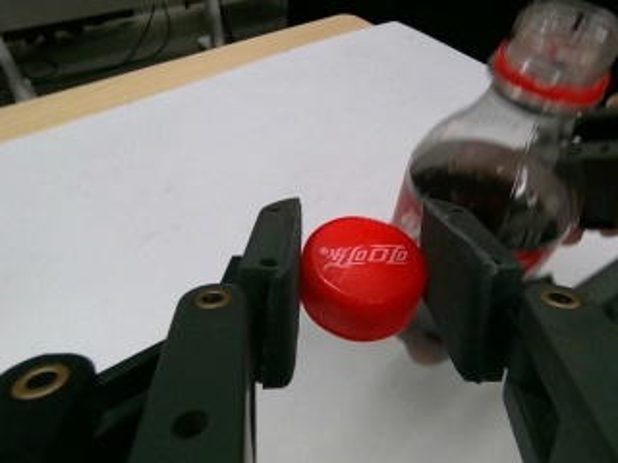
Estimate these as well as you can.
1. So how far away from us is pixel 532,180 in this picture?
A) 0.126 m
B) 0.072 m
A)
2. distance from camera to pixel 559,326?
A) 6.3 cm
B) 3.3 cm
A)
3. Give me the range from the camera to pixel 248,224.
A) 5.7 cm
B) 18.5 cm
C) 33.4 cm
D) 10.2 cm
C)
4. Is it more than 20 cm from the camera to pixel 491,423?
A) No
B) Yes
B)
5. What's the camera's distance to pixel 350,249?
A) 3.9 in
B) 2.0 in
A)
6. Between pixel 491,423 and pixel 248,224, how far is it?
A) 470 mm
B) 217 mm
B)
